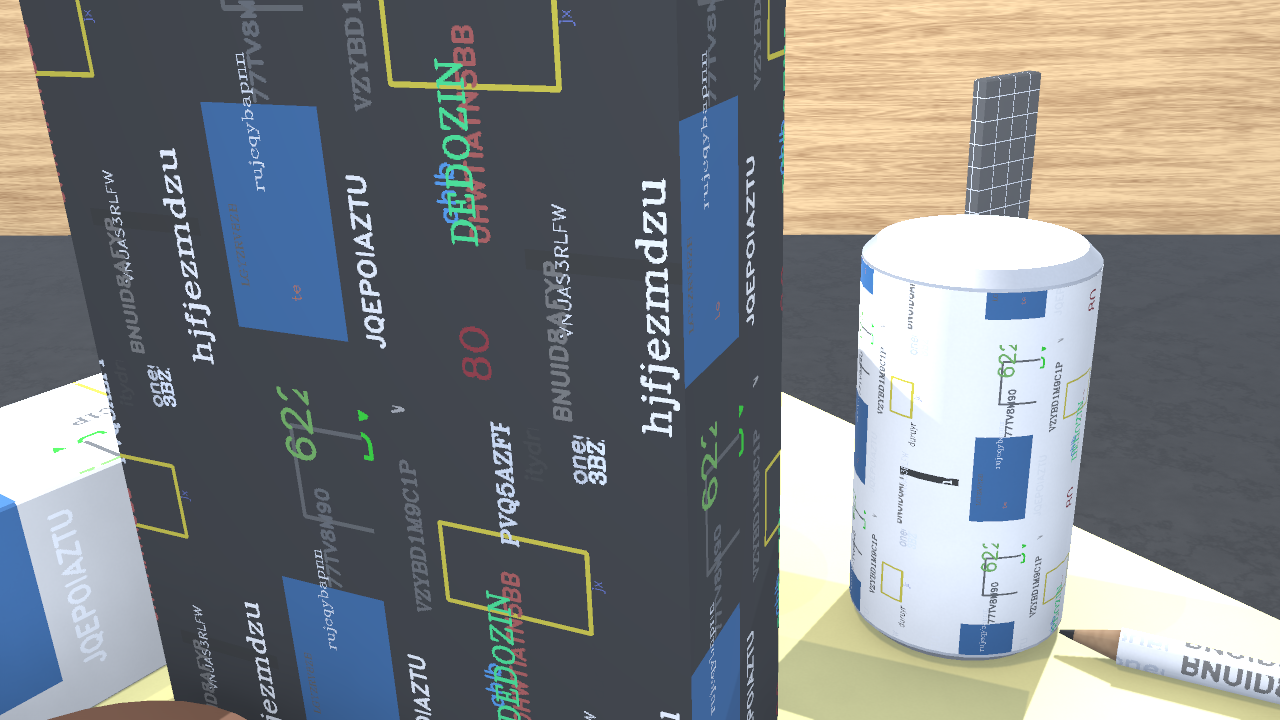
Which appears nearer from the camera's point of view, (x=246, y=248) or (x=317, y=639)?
(x=246, y=248)

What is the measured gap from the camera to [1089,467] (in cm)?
207.1

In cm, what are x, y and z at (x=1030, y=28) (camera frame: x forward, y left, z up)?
(329.9, -112.6, 95.6)

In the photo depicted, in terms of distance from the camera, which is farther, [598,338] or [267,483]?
[267,483]

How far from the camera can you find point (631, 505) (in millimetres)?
229

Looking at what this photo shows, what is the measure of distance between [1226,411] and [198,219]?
7.832 feet

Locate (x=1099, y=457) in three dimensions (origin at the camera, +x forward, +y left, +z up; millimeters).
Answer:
(2106, -846, -179)

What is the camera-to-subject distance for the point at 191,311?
10.31 inches

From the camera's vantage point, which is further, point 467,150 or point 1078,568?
point 1078,568

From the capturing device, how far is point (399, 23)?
21.3 cm

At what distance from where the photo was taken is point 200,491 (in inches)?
11.13

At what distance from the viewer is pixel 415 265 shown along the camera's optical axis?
23.1 centimetres

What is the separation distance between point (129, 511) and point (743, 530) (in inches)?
7.38

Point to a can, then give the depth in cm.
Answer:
(970, 429), 31.1 cm

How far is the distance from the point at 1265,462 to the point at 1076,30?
1.668 m

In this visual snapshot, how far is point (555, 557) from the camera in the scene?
0.795 ft

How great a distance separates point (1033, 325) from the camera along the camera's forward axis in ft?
0.984

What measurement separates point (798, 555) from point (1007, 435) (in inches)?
4.40
